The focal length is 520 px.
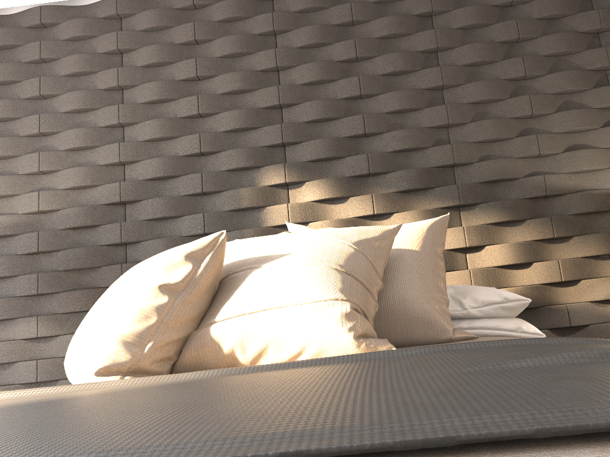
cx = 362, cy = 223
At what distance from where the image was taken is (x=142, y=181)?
2.54m

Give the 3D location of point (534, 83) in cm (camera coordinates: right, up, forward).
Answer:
(84, 68, 255)

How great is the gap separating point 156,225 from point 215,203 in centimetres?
30

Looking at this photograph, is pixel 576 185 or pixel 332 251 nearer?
pixel 332 251

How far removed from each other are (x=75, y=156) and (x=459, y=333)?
6.83 feet

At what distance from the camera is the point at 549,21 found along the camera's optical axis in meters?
2.60

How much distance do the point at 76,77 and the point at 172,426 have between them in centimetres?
265

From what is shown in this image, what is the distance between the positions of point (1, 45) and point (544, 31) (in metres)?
2.76

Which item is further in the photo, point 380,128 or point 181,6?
point 181,6

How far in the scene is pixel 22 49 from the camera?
8.85 ft

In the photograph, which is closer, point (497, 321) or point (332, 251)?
point (332, 251)

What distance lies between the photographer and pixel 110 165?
257 centimetres

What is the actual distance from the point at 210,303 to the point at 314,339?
1.29ft

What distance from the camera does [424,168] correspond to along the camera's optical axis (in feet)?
8.09

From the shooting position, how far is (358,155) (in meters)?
2.49

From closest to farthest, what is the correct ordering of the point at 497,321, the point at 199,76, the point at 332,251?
the point at 332,251, the point at 497,321, the point at 199,76

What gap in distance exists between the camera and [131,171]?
257 centimetres

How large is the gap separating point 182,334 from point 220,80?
64.0 inches

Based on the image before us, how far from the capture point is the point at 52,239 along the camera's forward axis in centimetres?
249

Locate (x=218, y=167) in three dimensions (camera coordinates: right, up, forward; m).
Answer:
(-0.70, 0.27, 2.54)

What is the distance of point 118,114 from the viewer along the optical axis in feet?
8.48

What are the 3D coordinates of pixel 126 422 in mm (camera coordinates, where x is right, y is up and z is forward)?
(-269, -227, 596)

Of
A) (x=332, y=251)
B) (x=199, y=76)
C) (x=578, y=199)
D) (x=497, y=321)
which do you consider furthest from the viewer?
(x=199, y=76)
